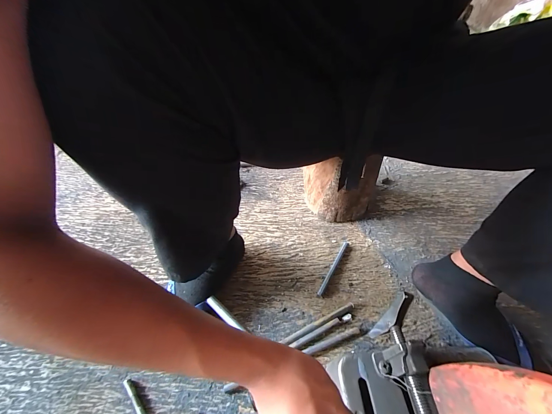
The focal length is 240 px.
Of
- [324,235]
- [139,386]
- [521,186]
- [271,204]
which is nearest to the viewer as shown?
[521,186]

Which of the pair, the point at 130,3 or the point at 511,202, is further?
the point at 511,202

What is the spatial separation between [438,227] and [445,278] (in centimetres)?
24.7

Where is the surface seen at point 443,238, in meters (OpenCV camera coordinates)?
(0.425, 0.079, 0.606)

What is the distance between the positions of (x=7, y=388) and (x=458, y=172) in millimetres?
1156

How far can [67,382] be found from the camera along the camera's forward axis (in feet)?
1.228

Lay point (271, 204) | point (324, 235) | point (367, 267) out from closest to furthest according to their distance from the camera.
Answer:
point (367, 267), point (324, 235), point (271, 204)

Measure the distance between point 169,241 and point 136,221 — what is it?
1.249ft

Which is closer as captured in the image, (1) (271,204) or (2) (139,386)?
(2) (139,386)

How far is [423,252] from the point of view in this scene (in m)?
0.571

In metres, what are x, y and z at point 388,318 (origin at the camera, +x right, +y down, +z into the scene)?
(0.174, 0.171, 0.366)

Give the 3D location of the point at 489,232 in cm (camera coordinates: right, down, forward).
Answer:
(33.1, 4.0, 37.1)

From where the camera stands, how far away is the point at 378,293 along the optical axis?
50.1 centimetres

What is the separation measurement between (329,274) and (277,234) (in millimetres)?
157

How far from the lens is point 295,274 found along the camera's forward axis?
0.523 metres

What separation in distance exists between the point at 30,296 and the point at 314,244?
503mm

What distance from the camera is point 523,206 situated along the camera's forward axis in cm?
32.6

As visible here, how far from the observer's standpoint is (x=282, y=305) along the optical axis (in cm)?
47.6

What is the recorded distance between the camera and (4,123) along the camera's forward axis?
126 millimetres

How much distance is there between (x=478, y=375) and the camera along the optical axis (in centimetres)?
15.1

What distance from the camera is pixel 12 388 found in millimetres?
368

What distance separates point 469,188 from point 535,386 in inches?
31.12

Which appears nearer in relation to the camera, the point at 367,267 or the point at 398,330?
the point at 398,330
